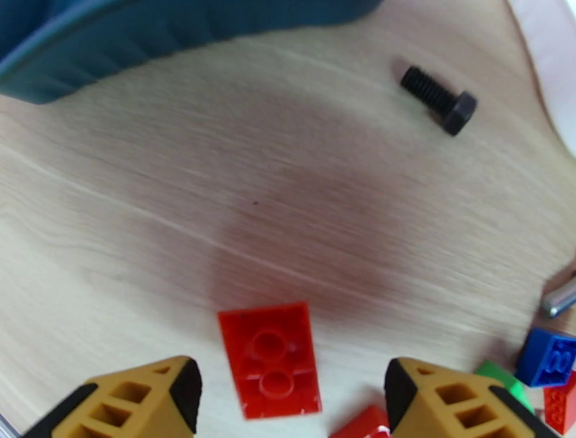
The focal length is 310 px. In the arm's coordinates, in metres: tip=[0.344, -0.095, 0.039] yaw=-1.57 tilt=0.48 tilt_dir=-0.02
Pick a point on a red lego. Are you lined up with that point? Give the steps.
Red lego: at (270, 360)
Spot straight below the gripper: (296, 358)
Error right in the picture ~ -0.009 m
Error up in the picture ~ -0.001 m
Picture right, in the arm's axes = (cos(yaw), sin(yaw)) = (cos(-1.57), sin(-1.57)) = (0.001, -1.000)
Picture up, in the arm's axes = (-sin(yaw), cos(yaw)) = (1.000, 0.001)
Move = error right * picture right + error up * picture up = -0.009 * (0.001, -1.000) + (-0.001) * (1.000, 0.001) = (-0.001, 0.009) m
Goal = tip + move = (0.344, -0.095) + (-0.001, 0.009) = (0.343, -0.086) m
Length of the move = sqrt((-0.001)**2 + 0.009**2) = 0.009 m
Lined up (within 0.02 m)? 0.009 < 0.02, so yes
